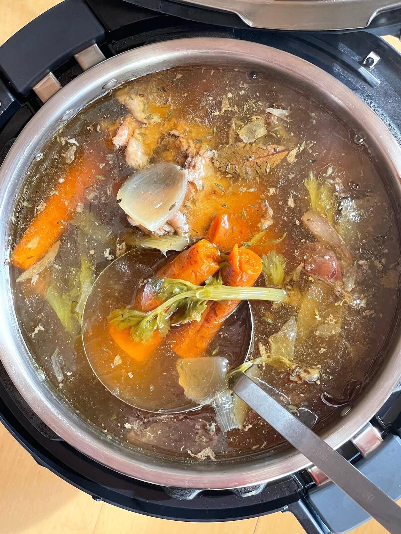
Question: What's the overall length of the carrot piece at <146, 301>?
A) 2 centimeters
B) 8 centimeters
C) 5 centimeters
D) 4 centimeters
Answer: B

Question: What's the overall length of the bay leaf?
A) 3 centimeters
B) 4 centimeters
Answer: B

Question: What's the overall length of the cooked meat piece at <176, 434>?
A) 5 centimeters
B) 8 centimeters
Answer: A

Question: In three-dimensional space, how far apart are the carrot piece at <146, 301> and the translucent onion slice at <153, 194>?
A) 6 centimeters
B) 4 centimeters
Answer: A

